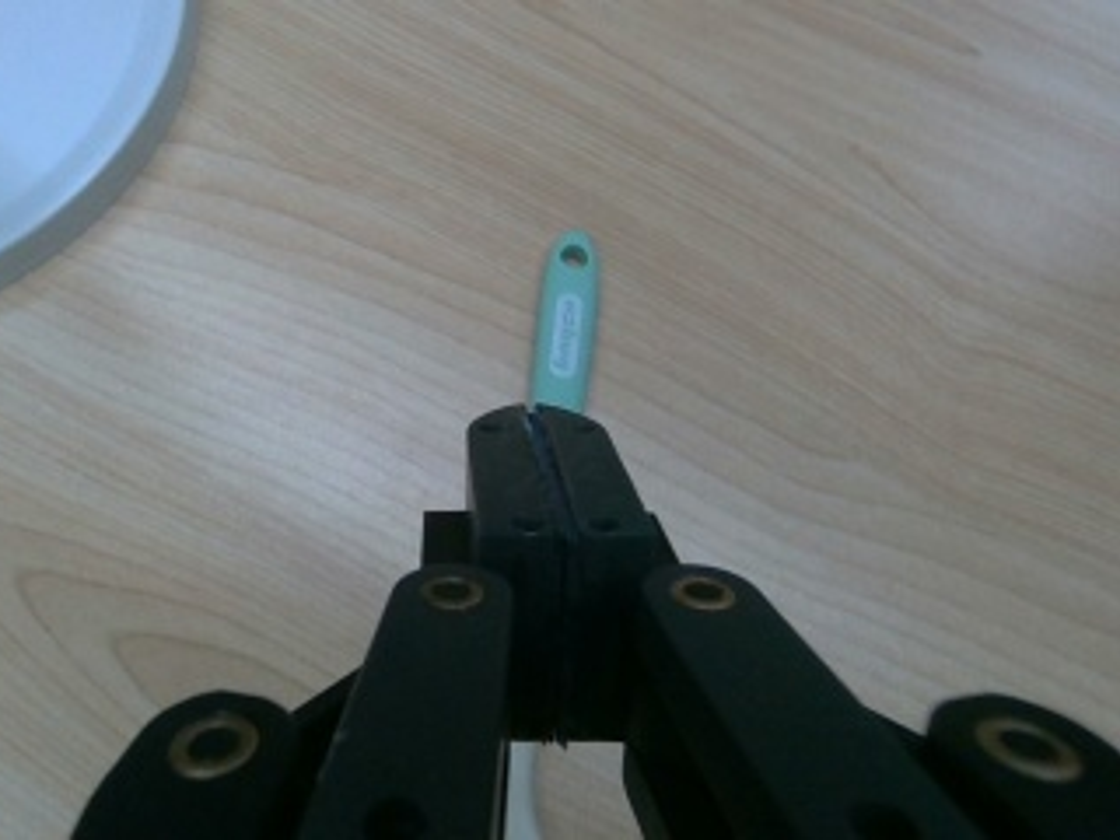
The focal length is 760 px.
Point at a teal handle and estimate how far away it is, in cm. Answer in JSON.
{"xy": [572, 274], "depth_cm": 20.7}
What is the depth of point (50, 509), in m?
0.186
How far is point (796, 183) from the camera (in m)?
0.226
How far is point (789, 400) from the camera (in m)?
0.206
